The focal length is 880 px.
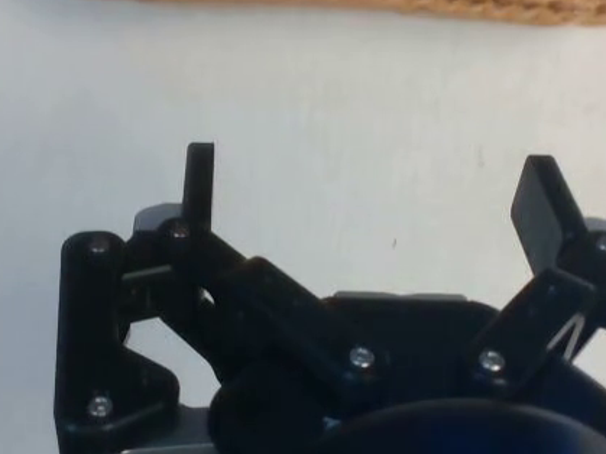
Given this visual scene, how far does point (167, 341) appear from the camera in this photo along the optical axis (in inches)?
21.24

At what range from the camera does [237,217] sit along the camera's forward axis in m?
0.506

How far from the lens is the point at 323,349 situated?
14.0 cm

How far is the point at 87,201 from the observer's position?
50.1cm

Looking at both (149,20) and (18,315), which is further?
(18,315)

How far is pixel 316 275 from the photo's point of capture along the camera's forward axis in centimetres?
52.1

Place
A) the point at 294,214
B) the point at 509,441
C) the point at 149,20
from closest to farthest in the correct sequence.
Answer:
the point at 509,441
the point at 149,20
the point at 294,214

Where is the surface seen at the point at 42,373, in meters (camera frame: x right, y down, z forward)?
(-0.165, 0.093, 0.548)

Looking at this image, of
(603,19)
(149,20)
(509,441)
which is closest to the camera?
(509,441)

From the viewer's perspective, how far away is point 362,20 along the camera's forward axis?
1.518 ft

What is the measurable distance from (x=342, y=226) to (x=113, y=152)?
0.136 meters

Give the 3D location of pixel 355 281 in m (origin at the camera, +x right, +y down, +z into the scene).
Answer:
(0.031, 0.032, 0.524)

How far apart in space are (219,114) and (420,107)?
0.108m

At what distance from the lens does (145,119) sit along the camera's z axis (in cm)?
48.2

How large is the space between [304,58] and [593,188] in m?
0.177

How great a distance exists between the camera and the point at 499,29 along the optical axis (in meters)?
0.466

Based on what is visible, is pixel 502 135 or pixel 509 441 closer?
pixel 509 441

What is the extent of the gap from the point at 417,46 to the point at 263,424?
362 millimetres

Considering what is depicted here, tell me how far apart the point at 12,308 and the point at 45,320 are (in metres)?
0.021

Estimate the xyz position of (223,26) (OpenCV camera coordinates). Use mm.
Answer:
(-41, -103, 464)

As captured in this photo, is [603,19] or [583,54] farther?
[583,54]

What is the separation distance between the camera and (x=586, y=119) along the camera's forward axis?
19.12 inches

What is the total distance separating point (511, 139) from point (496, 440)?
39.1 cm
